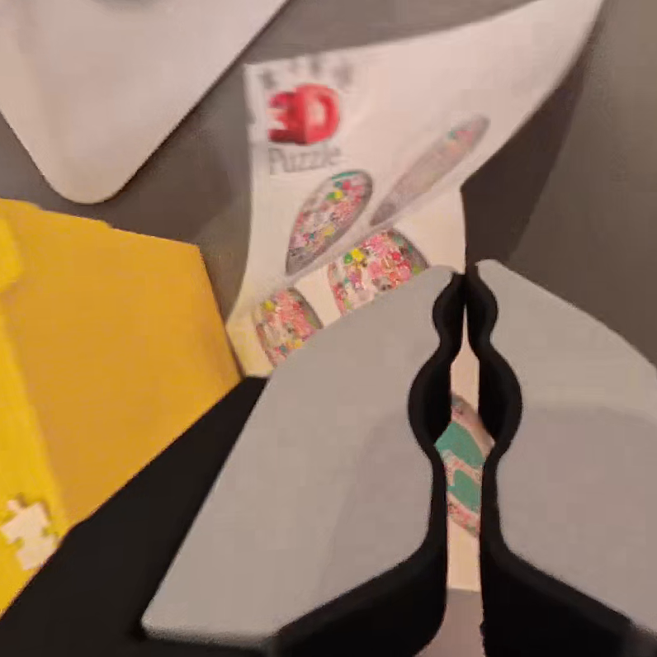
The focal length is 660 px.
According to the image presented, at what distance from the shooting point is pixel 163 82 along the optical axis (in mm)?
292

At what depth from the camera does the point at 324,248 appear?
23.8 centimetres

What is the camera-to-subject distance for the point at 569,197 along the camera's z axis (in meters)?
0.214

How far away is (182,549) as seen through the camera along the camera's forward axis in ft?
0.250

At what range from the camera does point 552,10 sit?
209 millimetres

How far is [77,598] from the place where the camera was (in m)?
0.073

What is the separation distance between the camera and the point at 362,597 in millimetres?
67

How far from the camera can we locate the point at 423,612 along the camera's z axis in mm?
72
